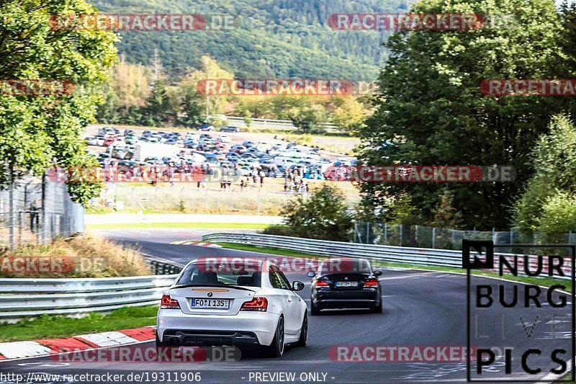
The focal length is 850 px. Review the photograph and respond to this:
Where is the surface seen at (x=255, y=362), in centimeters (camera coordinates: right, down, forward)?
(-45, 236, 1183)

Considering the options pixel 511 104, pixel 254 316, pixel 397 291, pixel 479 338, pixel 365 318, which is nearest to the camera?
pixel 254 316

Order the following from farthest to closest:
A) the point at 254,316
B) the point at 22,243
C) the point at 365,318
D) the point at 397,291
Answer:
the point at 397,291
the point at 22,243
the point at 365,318
the point at 254,316

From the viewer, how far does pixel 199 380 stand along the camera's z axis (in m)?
10.0

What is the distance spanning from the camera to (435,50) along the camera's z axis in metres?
46.9

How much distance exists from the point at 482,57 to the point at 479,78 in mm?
1187

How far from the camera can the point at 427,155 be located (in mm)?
45719

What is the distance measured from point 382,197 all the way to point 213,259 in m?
37.3

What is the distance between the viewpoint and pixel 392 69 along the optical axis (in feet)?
162

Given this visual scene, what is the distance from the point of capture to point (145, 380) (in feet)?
32.9

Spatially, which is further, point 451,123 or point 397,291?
point 451,123

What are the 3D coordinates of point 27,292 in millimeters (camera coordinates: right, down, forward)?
(-5374, 2075, 17500)

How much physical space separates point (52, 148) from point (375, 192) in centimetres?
2862

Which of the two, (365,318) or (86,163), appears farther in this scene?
(86,163)

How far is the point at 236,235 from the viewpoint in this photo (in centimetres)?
5531

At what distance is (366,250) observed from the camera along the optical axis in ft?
142

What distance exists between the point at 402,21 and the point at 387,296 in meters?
25.9

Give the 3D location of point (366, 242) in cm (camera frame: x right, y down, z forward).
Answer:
(430, 275, 4634)

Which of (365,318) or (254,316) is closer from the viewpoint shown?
(254,316)

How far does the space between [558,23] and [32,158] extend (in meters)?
34.4

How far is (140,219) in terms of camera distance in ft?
230

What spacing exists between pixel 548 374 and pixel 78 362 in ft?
20.8

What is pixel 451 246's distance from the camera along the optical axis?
1612 inches
